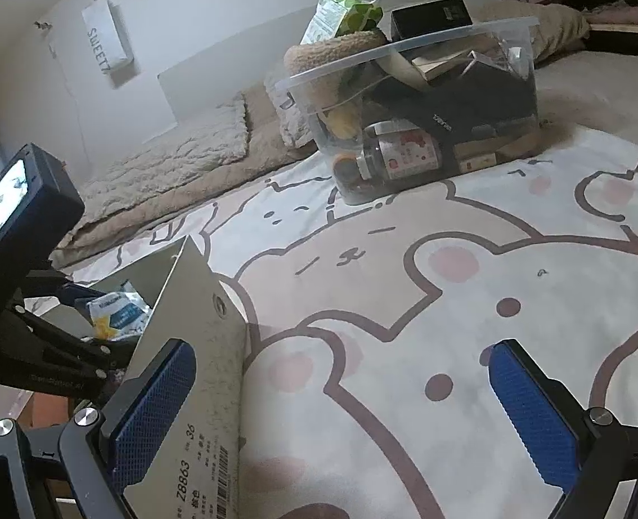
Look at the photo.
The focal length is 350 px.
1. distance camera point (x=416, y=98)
About 16.0 in.
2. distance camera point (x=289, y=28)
About 40.5 in.
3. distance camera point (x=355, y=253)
About 15.7 in.
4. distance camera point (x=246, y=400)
About 10.7 in.
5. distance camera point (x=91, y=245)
About 33.6 in.
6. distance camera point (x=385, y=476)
About 6.8 in.
